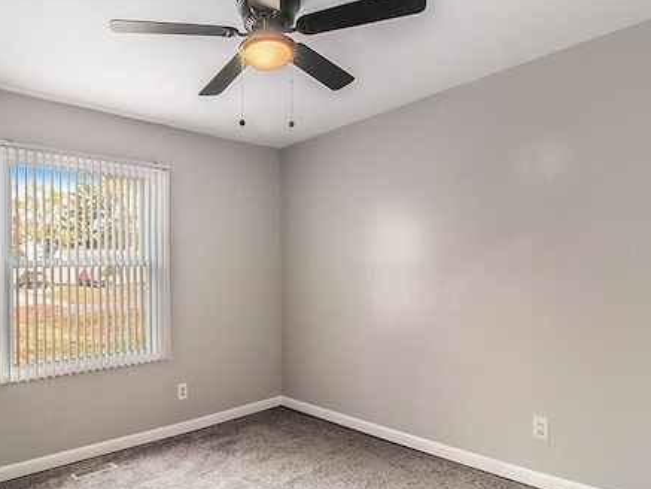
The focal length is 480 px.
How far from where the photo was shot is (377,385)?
3.71 meters

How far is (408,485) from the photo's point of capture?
2.84 meters

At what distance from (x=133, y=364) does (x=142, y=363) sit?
0.07 m

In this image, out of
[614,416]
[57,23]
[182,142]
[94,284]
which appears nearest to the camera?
[57,23]

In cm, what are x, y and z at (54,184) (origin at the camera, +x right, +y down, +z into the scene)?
(-181, -40, 301)

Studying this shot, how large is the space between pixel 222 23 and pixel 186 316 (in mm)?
2283

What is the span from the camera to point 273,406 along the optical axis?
4.36 metres

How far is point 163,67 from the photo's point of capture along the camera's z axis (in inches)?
107

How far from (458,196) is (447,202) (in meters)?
0.08

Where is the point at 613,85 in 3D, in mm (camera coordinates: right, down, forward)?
(1467, -814, 2704)

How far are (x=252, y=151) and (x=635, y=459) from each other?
3.44 meters

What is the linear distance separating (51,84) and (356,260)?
249cm

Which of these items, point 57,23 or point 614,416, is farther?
point 614,416

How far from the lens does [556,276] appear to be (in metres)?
2.86

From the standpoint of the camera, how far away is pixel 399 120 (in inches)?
143

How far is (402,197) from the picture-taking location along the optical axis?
11.8 ft

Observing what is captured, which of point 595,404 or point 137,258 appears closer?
point 595,404

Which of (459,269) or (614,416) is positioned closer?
(614,416)

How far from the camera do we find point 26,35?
2.27m

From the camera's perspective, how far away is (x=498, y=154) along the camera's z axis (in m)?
3.12

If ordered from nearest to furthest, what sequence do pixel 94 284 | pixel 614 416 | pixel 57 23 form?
pixel 57 23 < pixel 614 416 < pixel 94 284

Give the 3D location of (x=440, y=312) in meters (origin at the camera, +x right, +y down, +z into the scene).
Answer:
(0.77, 0.47, 3.36)

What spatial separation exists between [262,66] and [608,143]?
1.87m
